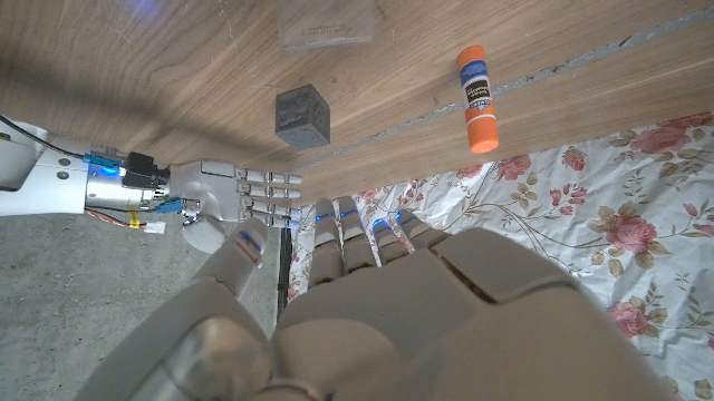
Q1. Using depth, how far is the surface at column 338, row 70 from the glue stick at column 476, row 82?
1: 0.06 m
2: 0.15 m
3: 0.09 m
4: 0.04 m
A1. 2

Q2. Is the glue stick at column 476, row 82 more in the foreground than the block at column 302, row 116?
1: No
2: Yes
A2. 2

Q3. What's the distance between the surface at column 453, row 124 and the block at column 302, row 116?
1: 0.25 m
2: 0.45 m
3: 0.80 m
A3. 1

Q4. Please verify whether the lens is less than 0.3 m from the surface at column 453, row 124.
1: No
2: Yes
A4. 1

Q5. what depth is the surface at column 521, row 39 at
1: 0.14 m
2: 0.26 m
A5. 2

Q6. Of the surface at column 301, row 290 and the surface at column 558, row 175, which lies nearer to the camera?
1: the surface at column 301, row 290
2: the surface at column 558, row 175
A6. 2

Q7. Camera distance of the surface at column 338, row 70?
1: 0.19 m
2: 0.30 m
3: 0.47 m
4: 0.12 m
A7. 2

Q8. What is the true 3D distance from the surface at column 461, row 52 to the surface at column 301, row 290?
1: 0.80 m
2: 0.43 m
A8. 1

